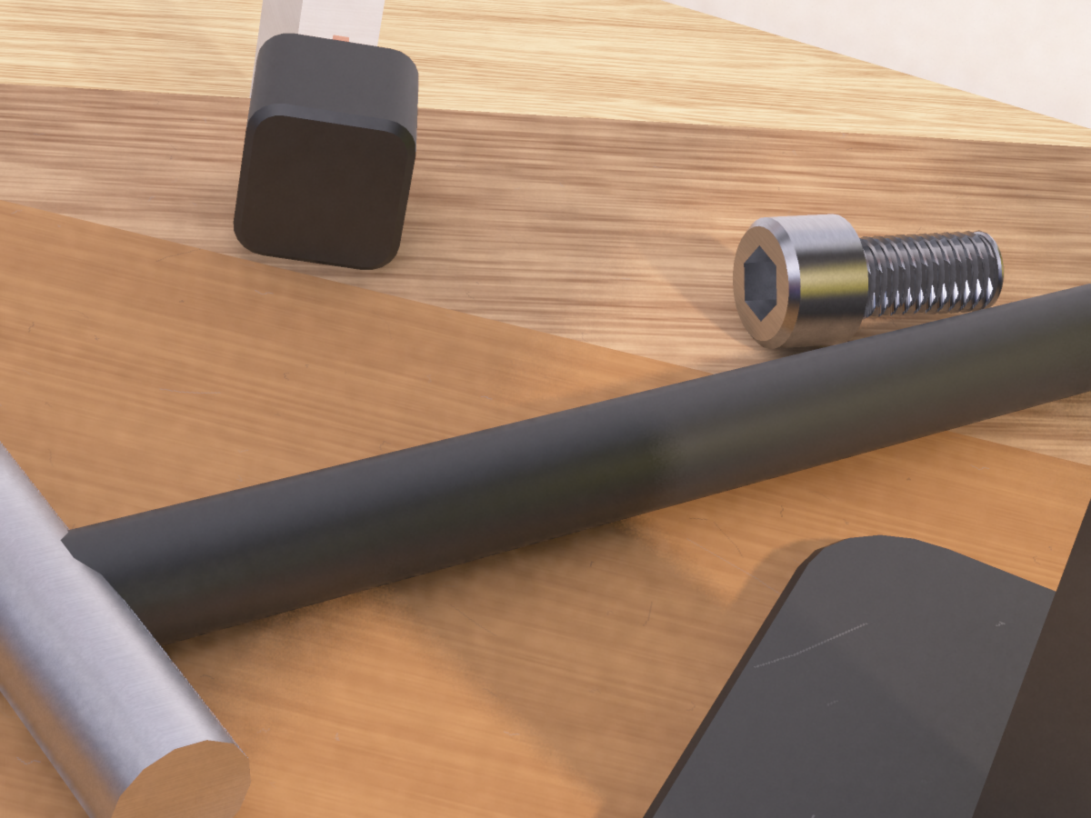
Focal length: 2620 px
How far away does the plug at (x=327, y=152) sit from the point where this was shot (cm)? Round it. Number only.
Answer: 60
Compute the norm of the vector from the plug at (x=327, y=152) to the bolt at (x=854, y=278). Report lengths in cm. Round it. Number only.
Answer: 12
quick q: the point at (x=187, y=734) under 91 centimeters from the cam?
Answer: yes
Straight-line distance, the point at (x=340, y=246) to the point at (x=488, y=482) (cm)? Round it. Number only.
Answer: 12
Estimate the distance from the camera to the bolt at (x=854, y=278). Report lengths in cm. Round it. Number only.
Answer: 61
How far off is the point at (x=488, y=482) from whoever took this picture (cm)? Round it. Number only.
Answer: 51
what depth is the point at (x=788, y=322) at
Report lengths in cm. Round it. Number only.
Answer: 60
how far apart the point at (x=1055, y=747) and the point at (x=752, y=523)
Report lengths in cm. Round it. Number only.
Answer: 17
